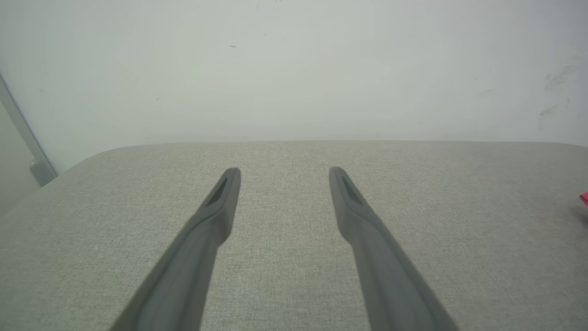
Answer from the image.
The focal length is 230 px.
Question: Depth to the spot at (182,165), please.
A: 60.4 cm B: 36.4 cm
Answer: B

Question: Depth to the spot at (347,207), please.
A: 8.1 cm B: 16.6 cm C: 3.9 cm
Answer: A

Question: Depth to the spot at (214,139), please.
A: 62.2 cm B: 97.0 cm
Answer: A

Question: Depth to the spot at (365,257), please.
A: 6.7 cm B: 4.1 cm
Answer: A

